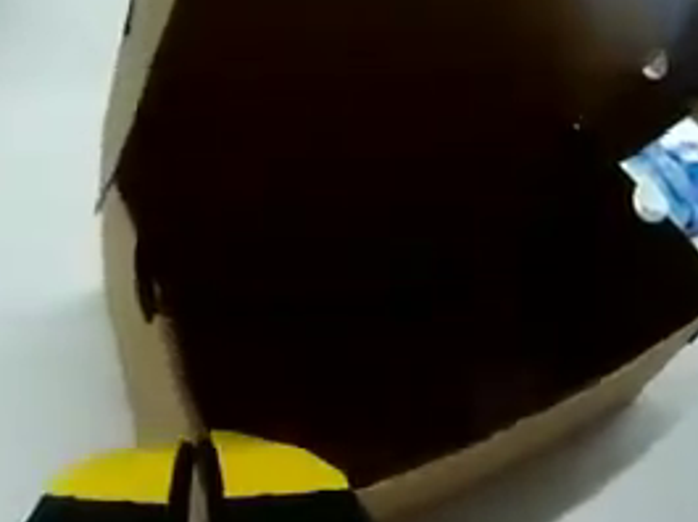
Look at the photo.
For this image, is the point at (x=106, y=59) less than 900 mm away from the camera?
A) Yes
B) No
A
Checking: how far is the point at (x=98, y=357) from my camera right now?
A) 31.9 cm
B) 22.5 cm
B
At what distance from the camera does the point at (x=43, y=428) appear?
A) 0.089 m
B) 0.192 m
B
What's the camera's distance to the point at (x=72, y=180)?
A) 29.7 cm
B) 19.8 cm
A
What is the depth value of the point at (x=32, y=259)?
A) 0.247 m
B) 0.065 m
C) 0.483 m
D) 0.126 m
A
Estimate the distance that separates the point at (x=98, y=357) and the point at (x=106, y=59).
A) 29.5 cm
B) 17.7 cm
A
